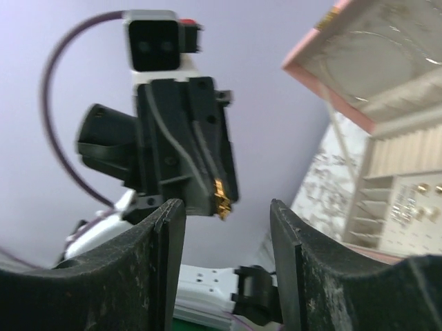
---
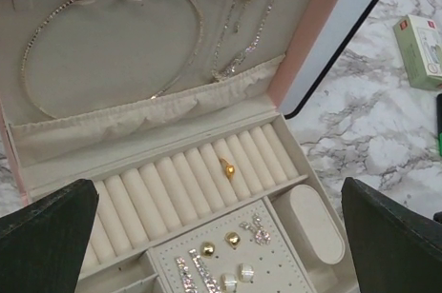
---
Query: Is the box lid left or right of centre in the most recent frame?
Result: Left.
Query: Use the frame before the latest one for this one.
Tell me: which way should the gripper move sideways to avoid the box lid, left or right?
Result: Left.
